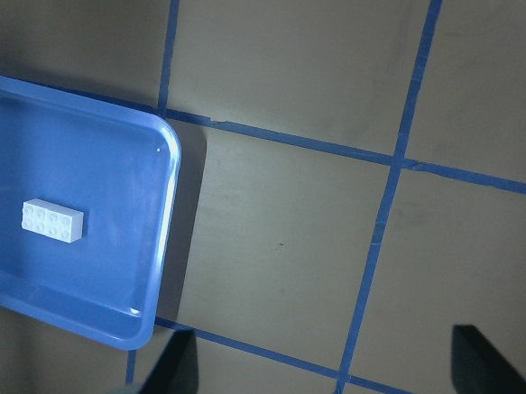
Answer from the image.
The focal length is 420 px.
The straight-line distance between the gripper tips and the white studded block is 41.7cm.
